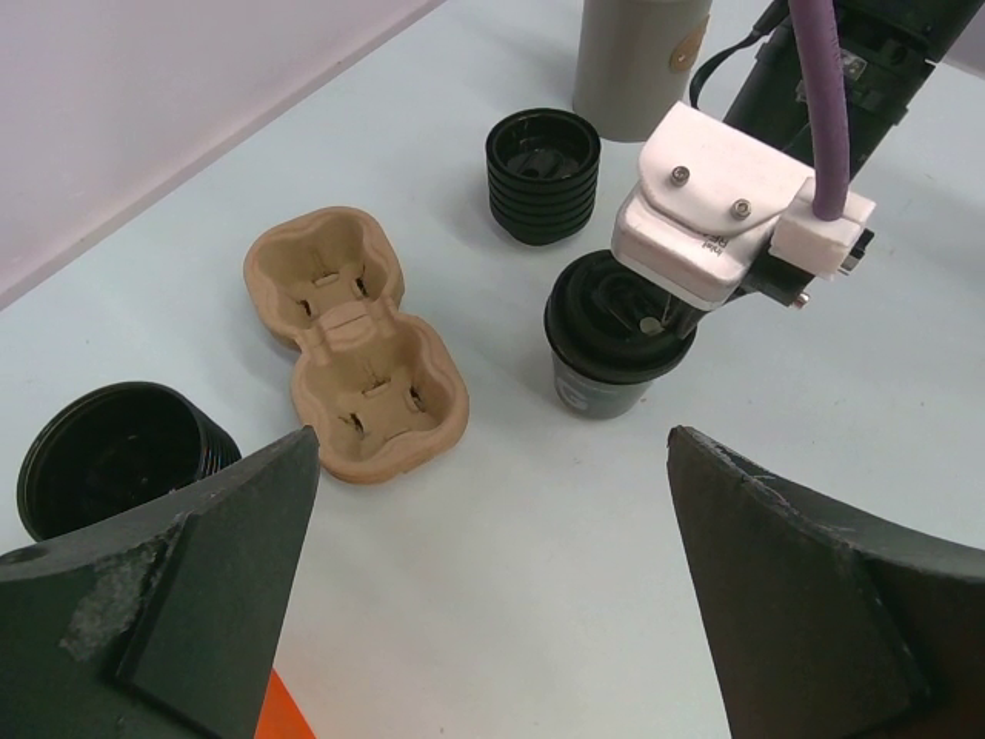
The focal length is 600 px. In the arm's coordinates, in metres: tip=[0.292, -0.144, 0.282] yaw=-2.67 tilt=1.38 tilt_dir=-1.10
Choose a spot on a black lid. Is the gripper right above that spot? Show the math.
Black lid: pixel (604, 314)
Where the gripper would land: (510, 603)
Gap right in the image ≈ 0.059 m
Gap up in the image ≈ 0.143 m
Image right, in the arm's axes = (cos(yaw), sin(yaw)) = (cos(-2.67), sin(-2.67)) = (-0.891, -0.454)
Image up, in the arm's axes = (-sin(yaw), cos(yaw)) = (0.454, -0.891)
Move = gap right × image right + gap up × image up = 0.059 × (-0.891, -0.454) + 0.143 × (0.454, -0.891) = (0.012, -0.154) m
Goal = tip + move = (0.292, -0.144) + (0.012, -0.154) = (0.304, -0.298) m
Distance to move = √(0.012² + (-0.154)²) = 0.154 m
Lined up (within 0.02 m)? 0.154 ≥ 0.02, so no
